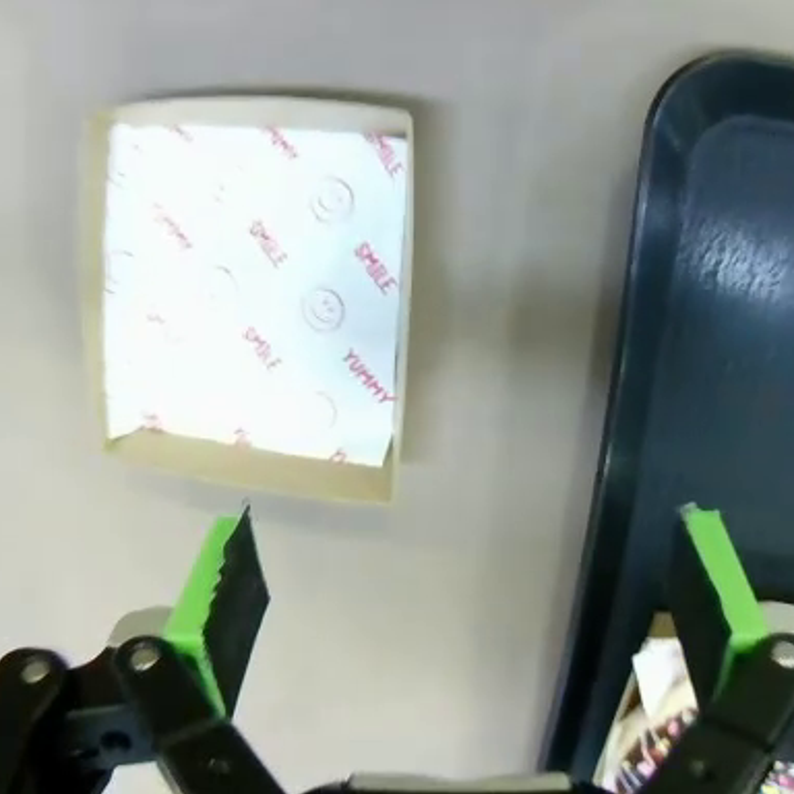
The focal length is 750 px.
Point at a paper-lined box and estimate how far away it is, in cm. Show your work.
Pixel: (249, 238)
Opposite edges: (237, 485), (253, 99)
Size in the image = √((253 − 237)² + (485 − 99)²) = 386 px
Physical size ≈ 15.5 cm
Distance from the camera = focal length × physical size / size in the image = 750 × 15.5 / 386 = 30.1 cm
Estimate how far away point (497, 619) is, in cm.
31.7
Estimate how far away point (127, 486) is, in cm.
33.4
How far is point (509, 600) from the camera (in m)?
0.313
